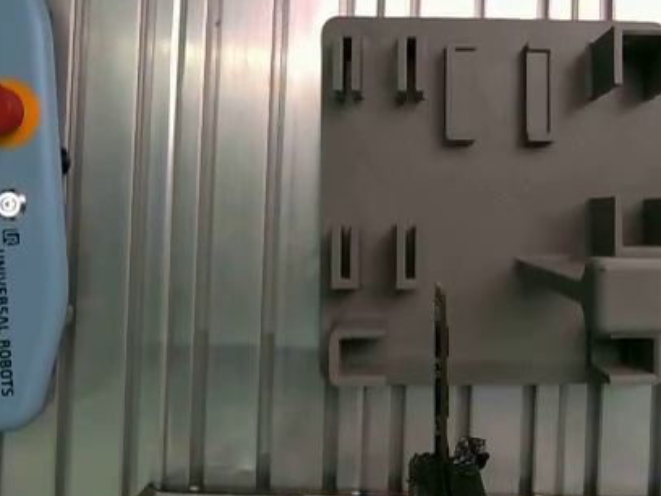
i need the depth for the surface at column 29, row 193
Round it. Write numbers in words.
Thirty-six centimetres

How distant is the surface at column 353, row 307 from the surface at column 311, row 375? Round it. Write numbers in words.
Five centimetres

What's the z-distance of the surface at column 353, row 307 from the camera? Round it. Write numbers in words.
Thirty-eight centimetres

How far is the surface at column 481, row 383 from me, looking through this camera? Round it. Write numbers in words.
Thirty-eight centimetres

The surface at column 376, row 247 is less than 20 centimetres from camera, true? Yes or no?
No

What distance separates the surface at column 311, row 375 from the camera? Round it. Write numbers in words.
Thirty-nine centimetres

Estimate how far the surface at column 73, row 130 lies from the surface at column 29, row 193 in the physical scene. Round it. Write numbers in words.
Five centimetres

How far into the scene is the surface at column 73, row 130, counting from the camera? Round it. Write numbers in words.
Thirty-nine centimetres

